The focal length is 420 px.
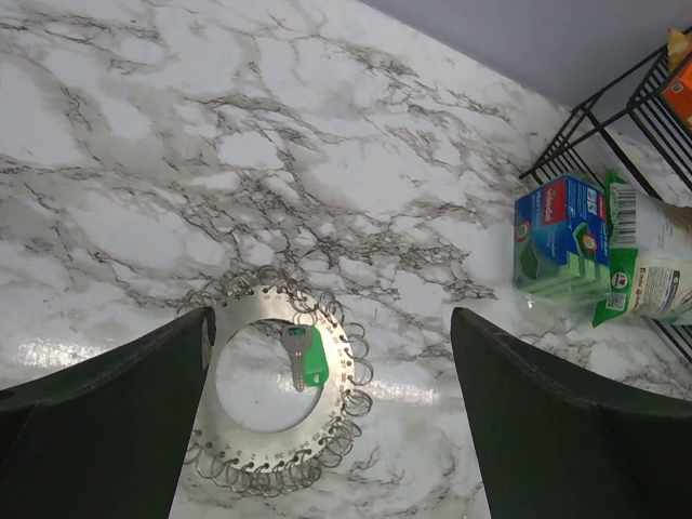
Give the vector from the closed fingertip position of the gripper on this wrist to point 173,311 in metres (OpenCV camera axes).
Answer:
(-0.125, 0.017, 0.168)

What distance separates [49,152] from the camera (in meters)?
0.313

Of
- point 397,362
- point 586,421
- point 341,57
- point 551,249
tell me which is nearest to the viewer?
point 586,421

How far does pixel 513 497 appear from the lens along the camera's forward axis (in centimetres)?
9.6

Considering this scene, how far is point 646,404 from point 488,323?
0.194 ft

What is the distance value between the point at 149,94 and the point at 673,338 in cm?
68.0

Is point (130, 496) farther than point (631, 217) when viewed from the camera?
No

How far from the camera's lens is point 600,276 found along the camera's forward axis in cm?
42.7

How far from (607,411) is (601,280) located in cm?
42.5

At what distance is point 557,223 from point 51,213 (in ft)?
1.477

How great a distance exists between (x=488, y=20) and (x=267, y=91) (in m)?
0.307

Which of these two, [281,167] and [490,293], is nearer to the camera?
[281,167]

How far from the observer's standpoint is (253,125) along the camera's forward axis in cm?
39.3

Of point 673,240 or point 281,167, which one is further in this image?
point 673,240

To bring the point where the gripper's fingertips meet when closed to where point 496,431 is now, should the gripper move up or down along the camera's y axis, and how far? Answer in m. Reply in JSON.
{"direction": "down", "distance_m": 0.023}

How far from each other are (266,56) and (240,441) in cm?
35.8

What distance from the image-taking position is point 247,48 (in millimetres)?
417

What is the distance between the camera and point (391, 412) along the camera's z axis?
366mm

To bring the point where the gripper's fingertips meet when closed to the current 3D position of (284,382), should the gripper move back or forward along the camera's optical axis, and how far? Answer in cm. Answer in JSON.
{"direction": "forward", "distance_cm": 18.7}

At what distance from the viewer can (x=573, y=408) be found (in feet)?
0.228

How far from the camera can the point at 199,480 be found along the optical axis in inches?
11.48

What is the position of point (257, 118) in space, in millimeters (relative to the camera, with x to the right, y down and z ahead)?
(-86, -138, 397)

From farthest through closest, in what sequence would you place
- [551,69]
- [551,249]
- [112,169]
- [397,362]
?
1. [551,69]
2. [551,249]
3. [397,362]
4. [112,169]

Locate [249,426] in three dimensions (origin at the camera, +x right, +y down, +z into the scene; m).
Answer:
(-0.075, 0.121, 0.315)

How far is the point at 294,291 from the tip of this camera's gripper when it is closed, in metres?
0.216

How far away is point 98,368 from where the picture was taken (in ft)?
0.300

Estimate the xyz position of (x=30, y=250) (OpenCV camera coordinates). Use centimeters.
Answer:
(-22.1, -1.0, 29.0)
